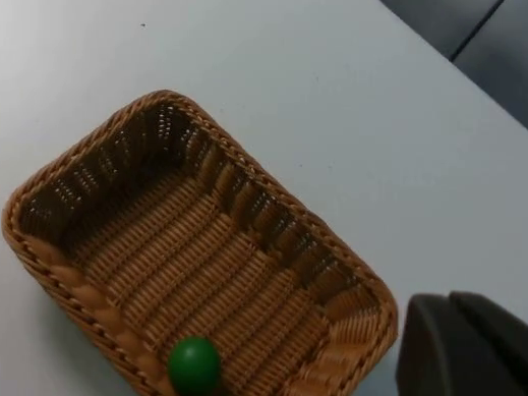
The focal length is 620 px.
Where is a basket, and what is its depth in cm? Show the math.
Pixel: (155, 230)
Endpoints: (112, 362), (284, 189)
Span in pixels = sqrt((284 - 112)**2 + (362 - 189)**2) = 244 px
True span ~ 19.9 cm
Distance from the camera = focal length * true span / span in pixels = 620 * 19.9 / 244 = 50.6 cm
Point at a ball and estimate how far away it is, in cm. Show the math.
Pixel: (193, 362)
Endpoints: (168, 366), (220, 366)
Span in pixels = 220 - 168 = 52 px
True span ~ 4.0 cm
Distance from the camera = focal length * true span / span in pixels = 620 * 4.0 / 52 = 47.7 cm
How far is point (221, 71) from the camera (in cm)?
65.0
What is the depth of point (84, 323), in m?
0.465
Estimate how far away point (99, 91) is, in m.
0.620
